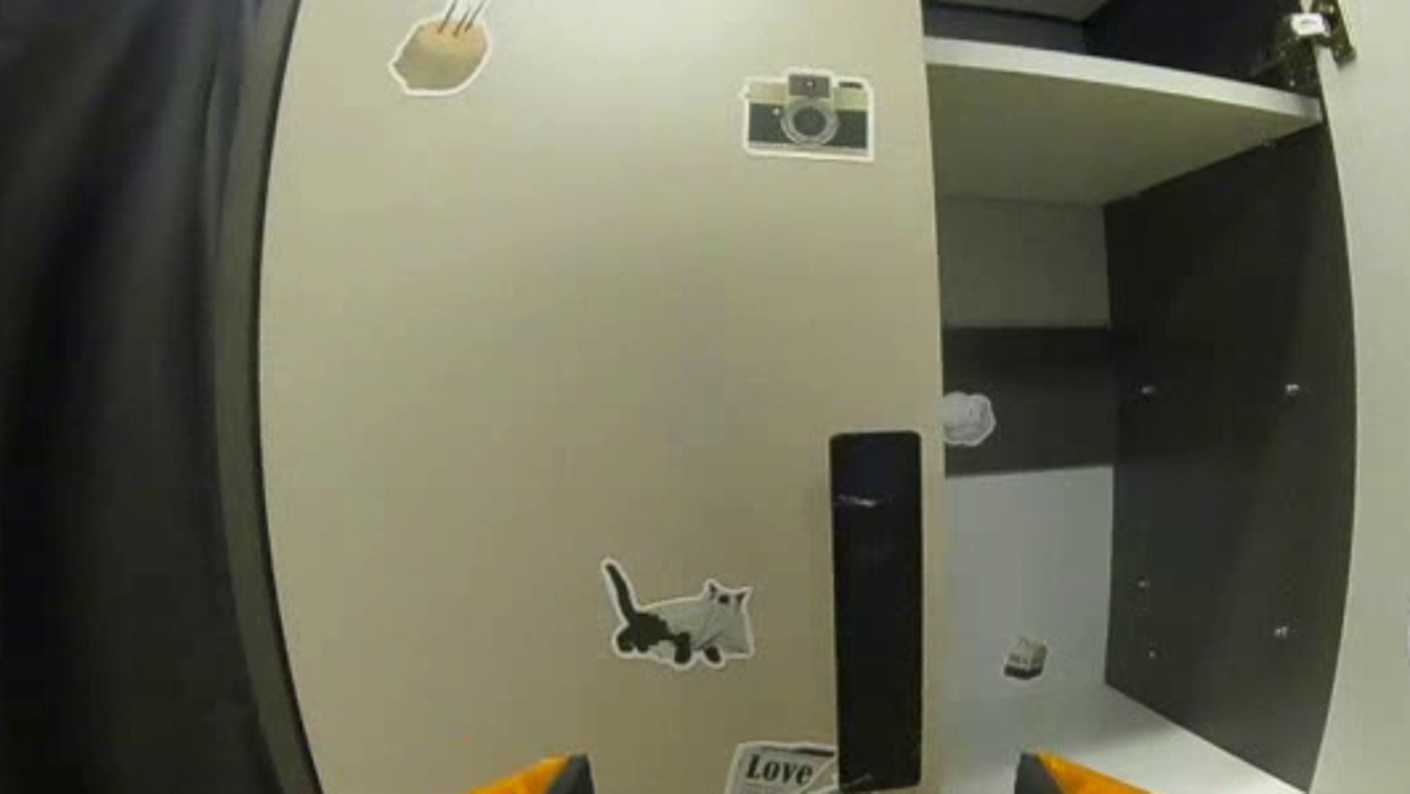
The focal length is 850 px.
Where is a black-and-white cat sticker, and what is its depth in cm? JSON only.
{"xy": [686, 630], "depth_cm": 27.6}
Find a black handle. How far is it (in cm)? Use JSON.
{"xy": [874, 458], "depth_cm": 24.9}
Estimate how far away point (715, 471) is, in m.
0.28
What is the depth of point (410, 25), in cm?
25.2
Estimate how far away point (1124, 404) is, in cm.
55.3
